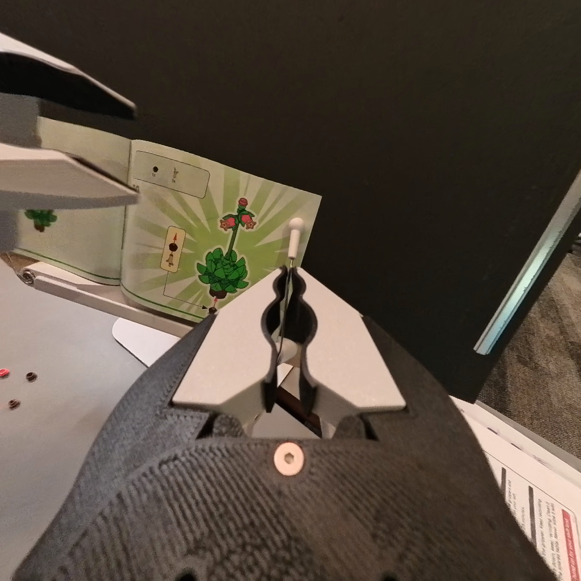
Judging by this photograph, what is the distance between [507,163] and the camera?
4.91 inches

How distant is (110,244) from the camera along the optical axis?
0.179 m

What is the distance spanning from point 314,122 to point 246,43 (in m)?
0.054

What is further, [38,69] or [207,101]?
[207,101]

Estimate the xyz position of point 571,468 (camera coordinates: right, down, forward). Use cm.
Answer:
(33.1, 21.0, 28.7)

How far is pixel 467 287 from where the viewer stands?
144 millimetres

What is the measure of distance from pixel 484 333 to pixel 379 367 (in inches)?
4.80

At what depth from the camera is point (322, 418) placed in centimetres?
7.5

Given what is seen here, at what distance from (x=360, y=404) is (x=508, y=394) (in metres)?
1.567

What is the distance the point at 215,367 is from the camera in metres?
0.074

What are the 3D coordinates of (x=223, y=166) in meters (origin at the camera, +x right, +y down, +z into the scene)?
(-0.040, -0.075, 0.147)

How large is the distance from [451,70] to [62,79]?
17.7cm

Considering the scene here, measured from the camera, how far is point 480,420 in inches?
12.44

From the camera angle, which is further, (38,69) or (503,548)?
(38,69)

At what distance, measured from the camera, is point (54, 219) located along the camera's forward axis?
18.0 cm

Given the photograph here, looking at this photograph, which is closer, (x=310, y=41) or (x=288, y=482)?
(x=288, y=482)

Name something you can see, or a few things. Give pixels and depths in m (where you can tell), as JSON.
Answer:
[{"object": "table", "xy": [63, 408], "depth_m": 0.243}, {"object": "booklet", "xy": [176, 232], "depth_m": 0.157}, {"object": "thin wire page clip", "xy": [295, 234]}]

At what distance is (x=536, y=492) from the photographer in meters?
0.262
